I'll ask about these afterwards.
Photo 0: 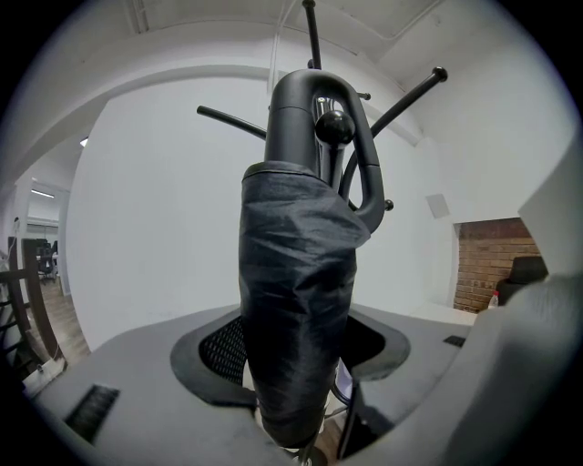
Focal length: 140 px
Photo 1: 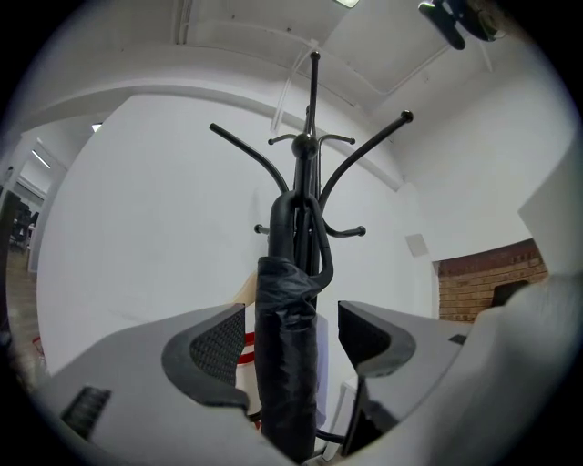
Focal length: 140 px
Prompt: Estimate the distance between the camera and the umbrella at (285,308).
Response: 10.4 centimeters.

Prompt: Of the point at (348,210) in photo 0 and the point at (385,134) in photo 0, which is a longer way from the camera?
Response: The point at (385,134) in photo 0.

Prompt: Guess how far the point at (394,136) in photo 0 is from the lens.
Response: 81.1 centimeters.

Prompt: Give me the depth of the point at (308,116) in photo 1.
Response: 26.9 centimeters.

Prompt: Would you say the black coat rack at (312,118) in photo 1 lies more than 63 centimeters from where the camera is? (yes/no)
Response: No.

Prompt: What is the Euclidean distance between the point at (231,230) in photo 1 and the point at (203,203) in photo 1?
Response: 14.9 centimeters.

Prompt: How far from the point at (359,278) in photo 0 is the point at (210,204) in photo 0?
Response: 68.9 centimeters.

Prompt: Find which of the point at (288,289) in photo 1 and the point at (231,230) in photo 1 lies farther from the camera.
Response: The point at (231,230) in photo 1.

